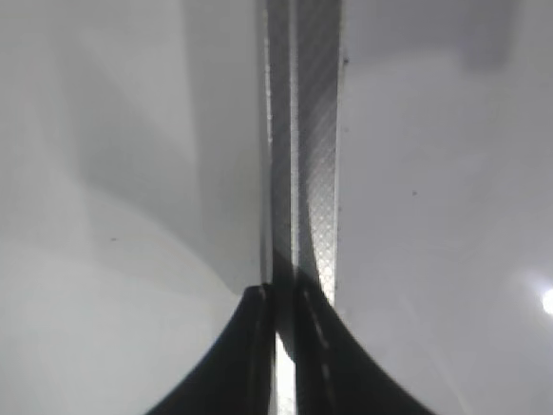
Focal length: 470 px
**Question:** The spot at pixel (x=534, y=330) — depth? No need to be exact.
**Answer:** ~160 millimeters

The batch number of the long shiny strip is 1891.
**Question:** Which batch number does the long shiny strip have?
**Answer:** The long shiny strip has batch number 1891.

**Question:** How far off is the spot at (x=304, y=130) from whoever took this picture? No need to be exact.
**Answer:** ~116 millimeters

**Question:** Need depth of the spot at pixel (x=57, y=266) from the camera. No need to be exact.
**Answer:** ~128 millimeters

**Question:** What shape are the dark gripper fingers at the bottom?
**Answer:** They taper upward to narrow tips, like a pointed wedge.

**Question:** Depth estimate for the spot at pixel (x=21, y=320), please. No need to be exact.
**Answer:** ~133 millimeters

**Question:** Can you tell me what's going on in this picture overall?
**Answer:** A wrist or gripper camera is looking closely at a pale grey surface with a few dark specks and soft shadows on it. A long, shiny, textured strip comes down from the top, and the dark tips of the gripper meet around its lower part. A small bright glare shows near the right edge.

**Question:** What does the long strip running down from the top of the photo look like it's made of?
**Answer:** Shiny metal, by the look of it

